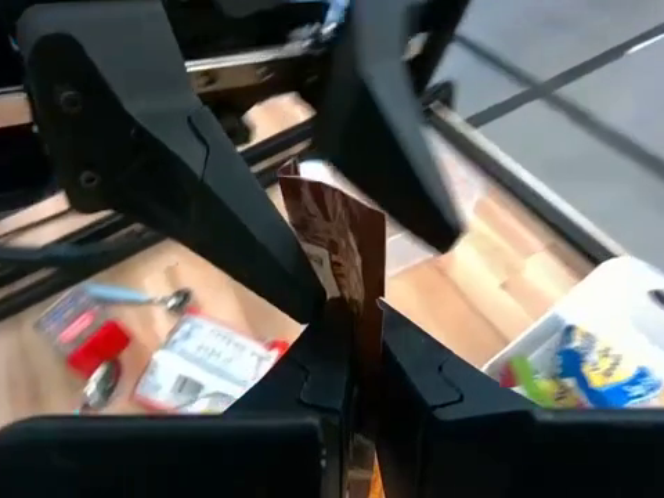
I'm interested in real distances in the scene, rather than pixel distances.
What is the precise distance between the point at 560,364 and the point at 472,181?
301 mm

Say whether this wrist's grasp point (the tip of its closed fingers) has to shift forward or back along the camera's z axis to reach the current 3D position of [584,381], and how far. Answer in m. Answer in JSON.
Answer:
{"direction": "forward", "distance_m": 0.214}

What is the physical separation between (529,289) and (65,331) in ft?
1.636

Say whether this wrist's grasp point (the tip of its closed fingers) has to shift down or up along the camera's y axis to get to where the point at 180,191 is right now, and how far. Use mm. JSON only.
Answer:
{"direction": "up", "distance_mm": 31}

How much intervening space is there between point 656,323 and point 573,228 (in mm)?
135

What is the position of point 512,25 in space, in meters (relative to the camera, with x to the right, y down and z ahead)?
(0.903, -1.120, 2.260)

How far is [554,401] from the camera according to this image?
0.329 metres

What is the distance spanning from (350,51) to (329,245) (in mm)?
68

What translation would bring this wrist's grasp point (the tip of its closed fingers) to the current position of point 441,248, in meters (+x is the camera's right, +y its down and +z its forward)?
(0.022, -0.018, 0.012)

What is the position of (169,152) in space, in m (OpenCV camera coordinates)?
(-0.034, -0.020, 0.094)

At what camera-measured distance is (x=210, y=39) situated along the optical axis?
128 mm

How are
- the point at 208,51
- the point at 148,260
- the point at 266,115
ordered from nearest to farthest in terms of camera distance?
the point at 208,51, the point at 148,260, the point at 266,115

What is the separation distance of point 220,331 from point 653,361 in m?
0.419

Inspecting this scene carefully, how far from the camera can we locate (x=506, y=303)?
48.4cm

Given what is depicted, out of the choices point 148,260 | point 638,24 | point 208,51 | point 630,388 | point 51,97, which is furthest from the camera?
point 638,24

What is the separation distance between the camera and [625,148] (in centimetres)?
171.5

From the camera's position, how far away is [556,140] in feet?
5.826

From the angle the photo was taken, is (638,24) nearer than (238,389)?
No

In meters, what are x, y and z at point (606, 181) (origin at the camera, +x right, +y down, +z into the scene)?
(0.986, -0.242, 1.636)

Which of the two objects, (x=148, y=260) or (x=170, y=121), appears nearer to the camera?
(x=170, y=121)

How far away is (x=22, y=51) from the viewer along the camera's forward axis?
8.4 centimetres

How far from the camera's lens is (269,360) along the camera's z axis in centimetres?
44.5

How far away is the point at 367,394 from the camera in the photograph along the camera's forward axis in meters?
0.087

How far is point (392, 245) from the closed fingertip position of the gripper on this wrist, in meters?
0.430

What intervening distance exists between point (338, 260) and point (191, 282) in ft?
1.595

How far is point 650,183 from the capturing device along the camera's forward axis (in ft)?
5.293

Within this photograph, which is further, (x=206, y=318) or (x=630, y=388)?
(x=206, y=318)
